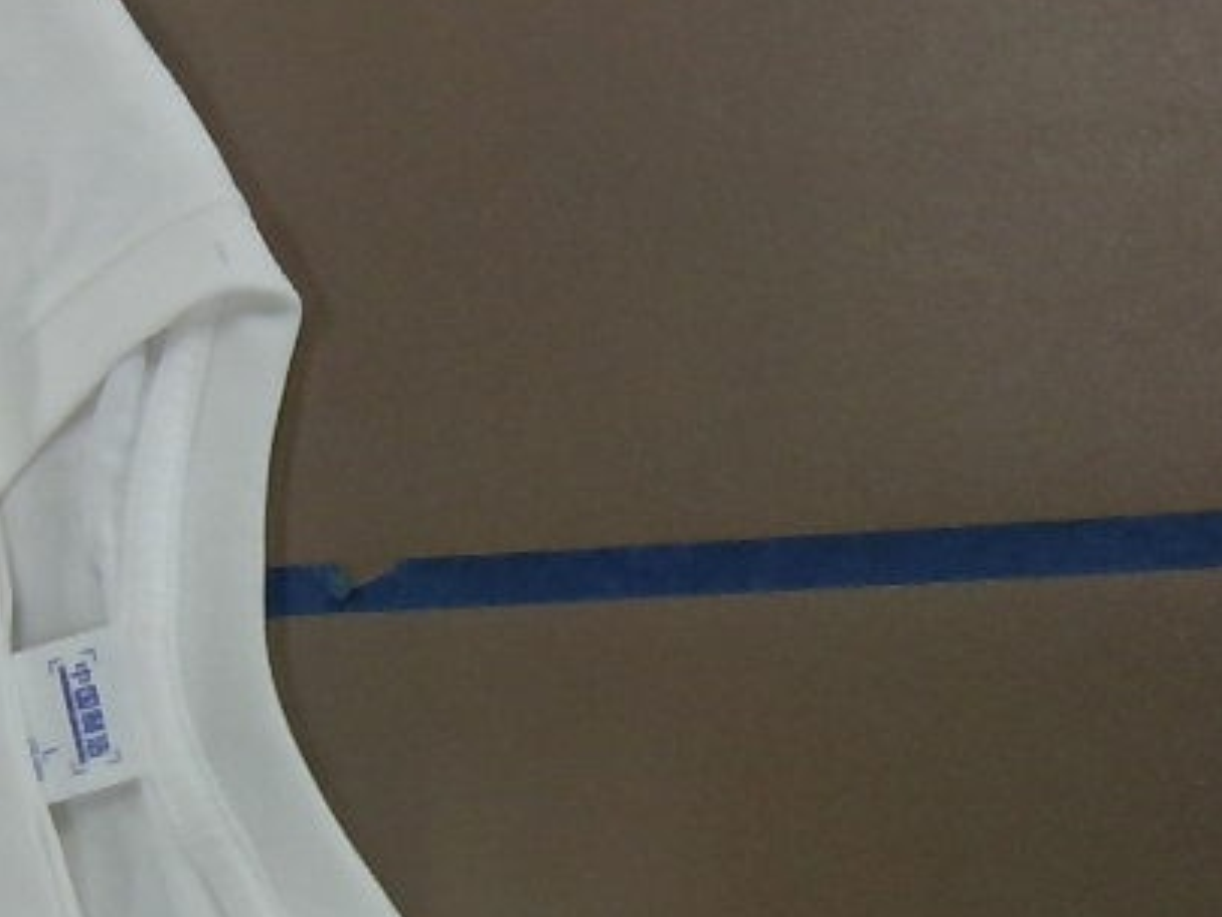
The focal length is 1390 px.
Input: Quick one: depth of the small blue-printed neck label?
A. 125.8 cm
B. 45.2 cm
C. 75.4 cm
D. 27.1 cm
Output: D
Input: Length of the small blue-printed neck label?
Output: 3.0 cm.
Input: To pick up the small blue-printed neck label, how wide is it across?
Output: 2.0 cm.
